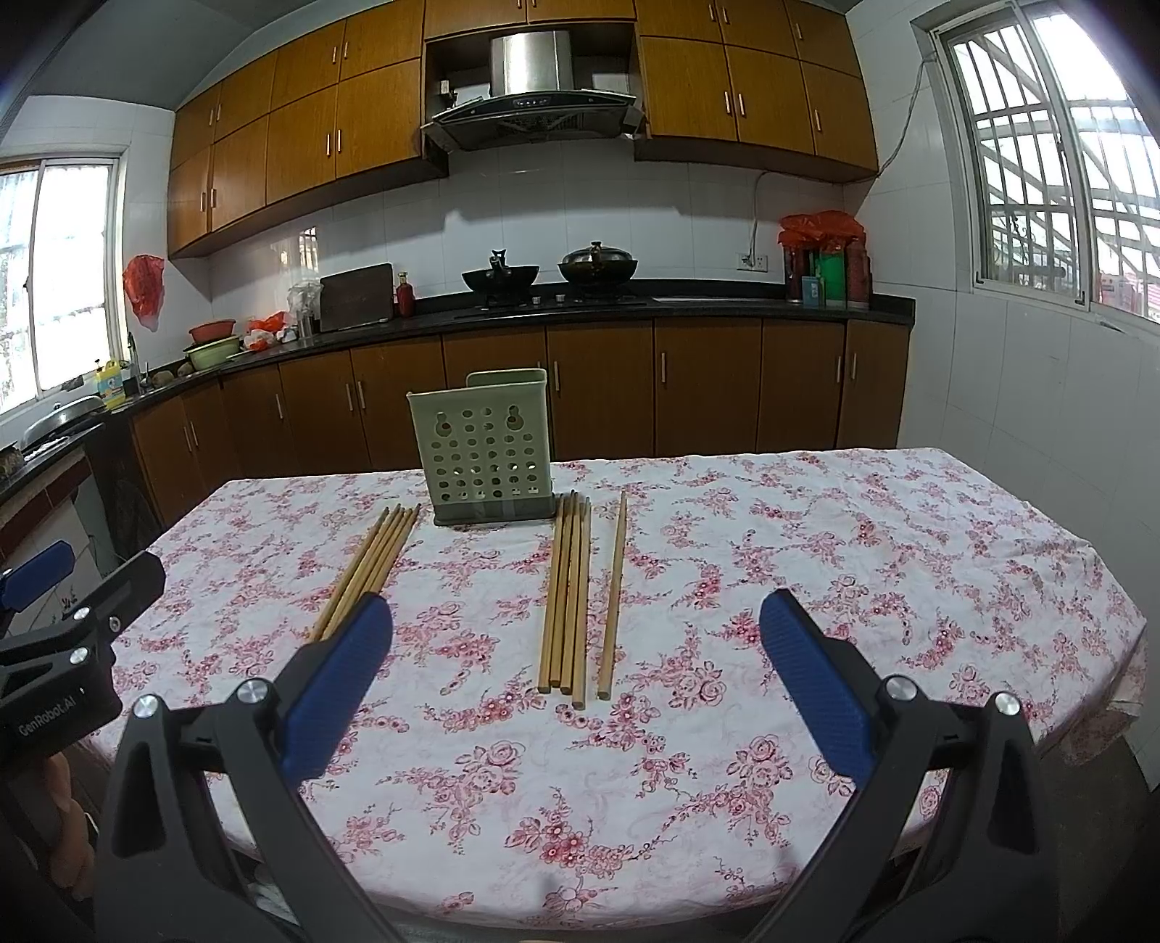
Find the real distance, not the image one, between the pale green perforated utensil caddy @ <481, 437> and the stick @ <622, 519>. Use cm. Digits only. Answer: 16.1
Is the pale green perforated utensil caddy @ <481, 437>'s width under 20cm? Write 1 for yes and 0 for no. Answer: 1
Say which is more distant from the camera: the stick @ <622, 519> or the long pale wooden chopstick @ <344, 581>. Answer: stick
